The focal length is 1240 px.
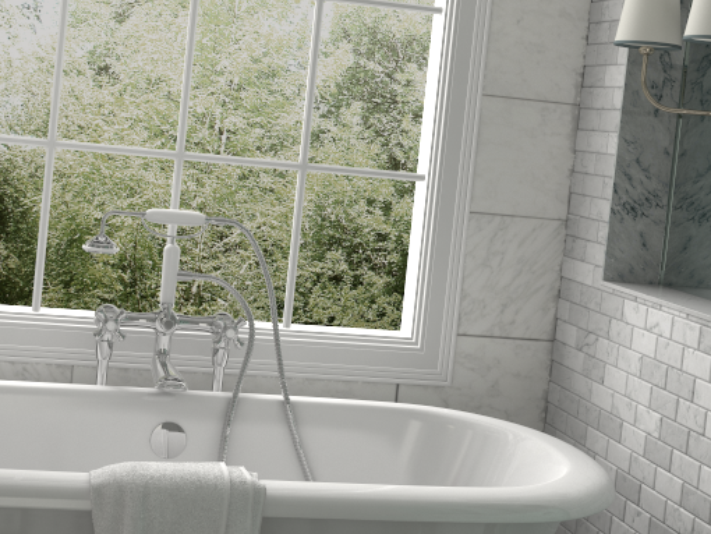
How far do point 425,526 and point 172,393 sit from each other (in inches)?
36.2

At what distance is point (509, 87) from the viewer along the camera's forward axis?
12.7 ft

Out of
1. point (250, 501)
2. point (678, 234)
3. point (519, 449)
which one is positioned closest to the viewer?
point (250, 501)

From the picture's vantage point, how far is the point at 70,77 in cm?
841

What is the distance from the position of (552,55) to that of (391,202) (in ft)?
17.4

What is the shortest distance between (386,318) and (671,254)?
5.62m

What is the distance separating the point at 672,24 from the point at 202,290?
19.3 ft

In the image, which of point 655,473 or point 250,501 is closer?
point 250,501

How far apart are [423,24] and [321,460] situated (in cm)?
601

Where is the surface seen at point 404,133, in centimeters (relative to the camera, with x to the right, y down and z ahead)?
(36, -99, 913)

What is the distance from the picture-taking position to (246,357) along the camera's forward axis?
3.51 meters

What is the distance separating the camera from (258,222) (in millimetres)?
8928

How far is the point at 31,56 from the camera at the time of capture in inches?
327

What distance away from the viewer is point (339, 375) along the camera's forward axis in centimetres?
384

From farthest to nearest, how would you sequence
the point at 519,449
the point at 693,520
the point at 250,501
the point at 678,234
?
1. the point at 678,234
2. the point at 519,449
3. the point at 693,520
4. the point at 250,501

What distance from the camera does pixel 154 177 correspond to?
28.5 ft

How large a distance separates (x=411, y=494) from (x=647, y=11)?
4.92 feet

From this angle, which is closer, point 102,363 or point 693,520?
point 693,520

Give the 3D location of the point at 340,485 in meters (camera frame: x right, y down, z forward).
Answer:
(-0.04, 0.48, 2.77)

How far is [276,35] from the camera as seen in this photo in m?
8.76

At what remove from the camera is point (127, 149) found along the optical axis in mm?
3599

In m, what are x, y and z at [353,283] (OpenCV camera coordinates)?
(-0.02, 0.12, 9.19)

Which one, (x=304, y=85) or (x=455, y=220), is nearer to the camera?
(x=455, y=220)
